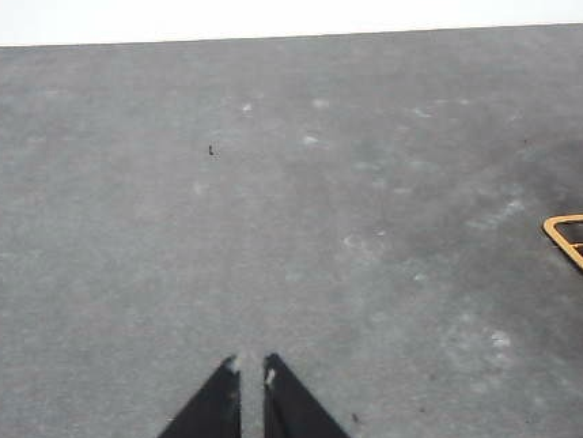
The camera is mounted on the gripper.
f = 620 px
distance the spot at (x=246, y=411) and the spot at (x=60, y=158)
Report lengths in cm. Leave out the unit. 27.8
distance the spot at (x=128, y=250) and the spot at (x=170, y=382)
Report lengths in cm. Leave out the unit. 10.8
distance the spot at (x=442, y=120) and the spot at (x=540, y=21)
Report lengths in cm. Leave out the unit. 30.3
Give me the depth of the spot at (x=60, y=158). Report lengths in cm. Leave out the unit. 45.3
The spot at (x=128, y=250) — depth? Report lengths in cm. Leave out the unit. 35.6
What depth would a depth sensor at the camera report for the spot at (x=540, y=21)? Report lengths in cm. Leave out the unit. 72.1
